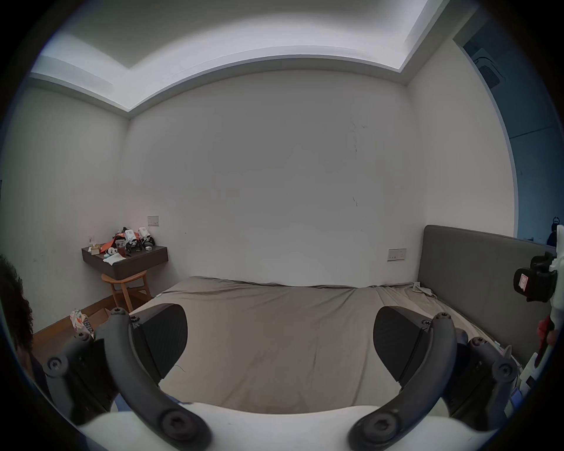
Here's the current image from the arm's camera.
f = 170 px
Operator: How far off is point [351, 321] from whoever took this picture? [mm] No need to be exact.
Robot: 748 mm.
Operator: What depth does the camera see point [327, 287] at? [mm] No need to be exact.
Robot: 1183 mm.
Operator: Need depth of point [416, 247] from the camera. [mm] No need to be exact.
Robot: 1082 mm.
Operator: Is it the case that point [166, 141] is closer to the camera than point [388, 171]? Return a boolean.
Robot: False
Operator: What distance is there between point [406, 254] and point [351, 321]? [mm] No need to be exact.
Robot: 777 mm.
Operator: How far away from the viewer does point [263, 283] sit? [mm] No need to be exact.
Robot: 1253 mm.
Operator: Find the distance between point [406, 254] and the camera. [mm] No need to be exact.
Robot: 1100 mm.
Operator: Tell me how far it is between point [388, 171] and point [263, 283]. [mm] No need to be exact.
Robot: 1291 mm.
